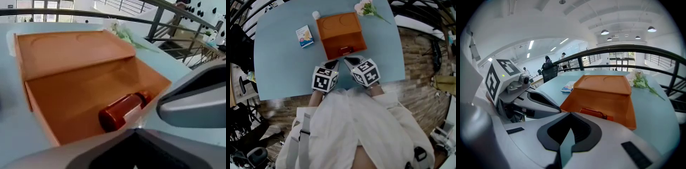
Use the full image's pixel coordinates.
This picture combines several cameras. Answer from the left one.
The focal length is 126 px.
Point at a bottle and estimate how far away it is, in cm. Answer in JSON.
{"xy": [122, 111], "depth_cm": 17.5}
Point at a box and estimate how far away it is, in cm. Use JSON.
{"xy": [82, 86], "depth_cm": 24.2}
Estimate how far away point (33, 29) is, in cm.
39.7
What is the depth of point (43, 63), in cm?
17.5
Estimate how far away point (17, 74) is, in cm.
21.3
